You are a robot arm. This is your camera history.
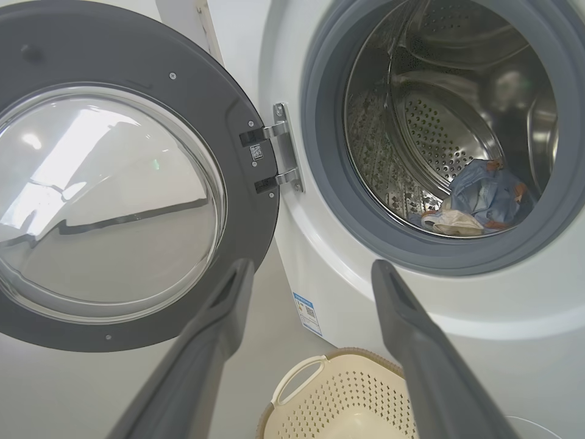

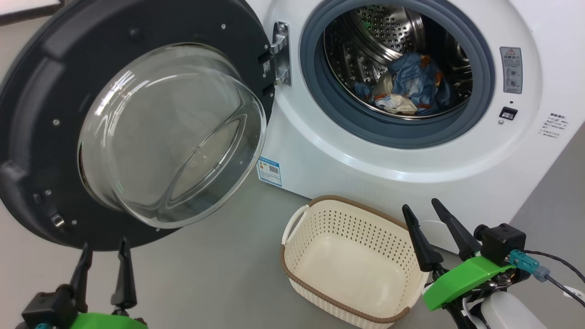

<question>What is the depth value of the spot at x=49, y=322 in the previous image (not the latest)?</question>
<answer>40 cm</answer>
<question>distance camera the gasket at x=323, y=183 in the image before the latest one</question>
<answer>46 cm</answer>
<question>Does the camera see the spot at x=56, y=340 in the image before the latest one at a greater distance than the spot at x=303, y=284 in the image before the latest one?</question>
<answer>no</answer>
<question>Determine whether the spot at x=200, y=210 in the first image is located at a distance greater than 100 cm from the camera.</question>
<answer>no</answer>
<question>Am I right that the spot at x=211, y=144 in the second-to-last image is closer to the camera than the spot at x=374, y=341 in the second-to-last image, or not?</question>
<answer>yes</answer>
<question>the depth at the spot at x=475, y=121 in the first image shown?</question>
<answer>58 cm</answer>
